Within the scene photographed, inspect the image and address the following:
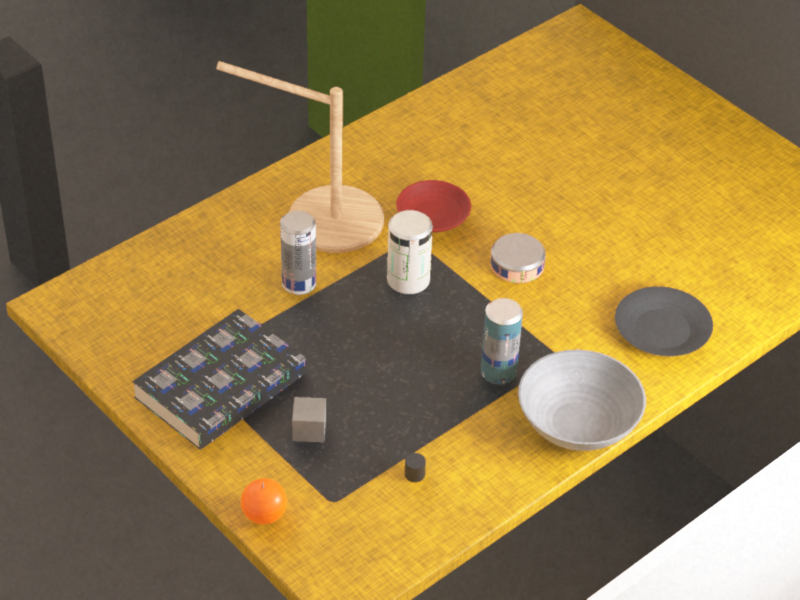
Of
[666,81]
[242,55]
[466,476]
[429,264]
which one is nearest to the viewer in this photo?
[466,476]

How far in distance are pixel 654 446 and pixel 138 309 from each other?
1.380m

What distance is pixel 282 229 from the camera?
2774 millimetres

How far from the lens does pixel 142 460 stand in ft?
12.317

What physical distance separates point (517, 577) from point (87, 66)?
6.112 ft

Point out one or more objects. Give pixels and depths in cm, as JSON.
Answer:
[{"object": "can", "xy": [501, 341], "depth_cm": 266.6}]

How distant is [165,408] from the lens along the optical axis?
2647mm

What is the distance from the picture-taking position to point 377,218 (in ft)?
9.732

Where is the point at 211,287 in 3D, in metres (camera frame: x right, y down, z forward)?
(-0.291, -0.019, 2.866)

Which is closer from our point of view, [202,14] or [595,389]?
[595,389]

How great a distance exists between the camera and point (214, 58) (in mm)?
4697

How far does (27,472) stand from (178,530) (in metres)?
0.345

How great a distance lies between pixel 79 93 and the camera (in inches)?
180.49

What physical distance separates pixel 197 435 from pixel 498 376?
0.449 meters

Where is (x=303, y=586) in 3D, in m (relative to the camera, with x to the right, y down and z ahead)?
(-0.128, 0.381, 2.469)

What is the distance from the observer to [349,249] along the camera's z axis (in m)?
2.923

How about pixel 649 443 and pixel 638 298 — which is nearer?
pixel 638 298

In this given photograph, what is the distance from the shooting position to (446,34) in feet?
15.723
